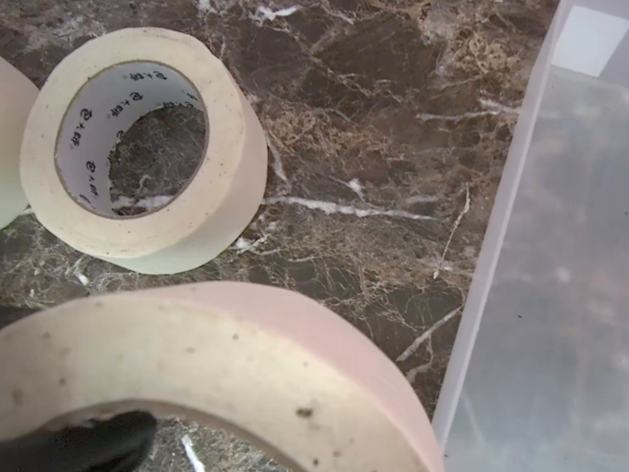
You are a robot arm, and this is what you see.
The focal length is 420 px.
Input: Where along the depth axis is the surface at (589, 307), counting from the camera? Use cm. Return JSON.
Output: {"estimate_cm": 19.8}
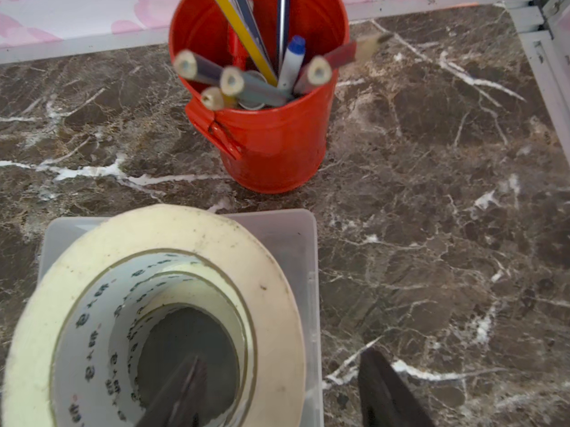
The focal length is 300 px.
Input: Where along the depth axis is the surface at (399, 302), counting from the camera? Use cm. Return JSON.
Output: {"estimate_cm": 23.0}
